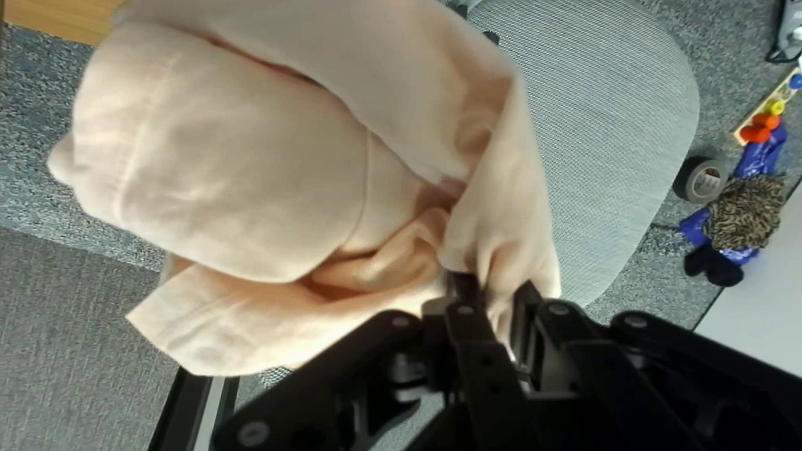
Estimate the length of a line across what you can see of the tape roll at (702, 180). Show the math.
True size ≈ 13.6 cm
Edge pixels: (693, 203), (708, 158)
Size in the image = sqrt((708 - 693)^2 + (203 - 158)^2) = 47 px
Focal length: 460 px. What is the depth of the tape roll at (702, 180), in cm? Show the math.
Depth = focal length * true size / size in the image = 460 * 13.6 / 47 = 133.1 cm
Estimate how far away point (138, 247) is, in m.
1.156
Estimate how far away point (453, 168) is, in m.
0.158
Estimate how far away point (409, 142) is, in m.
0.157
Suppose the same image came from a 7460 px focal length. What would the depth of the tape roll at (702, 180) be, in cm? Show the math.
Depth = focal length * true size / size in the image = 7460 * 13.6 / 47 = 2158.6 cm
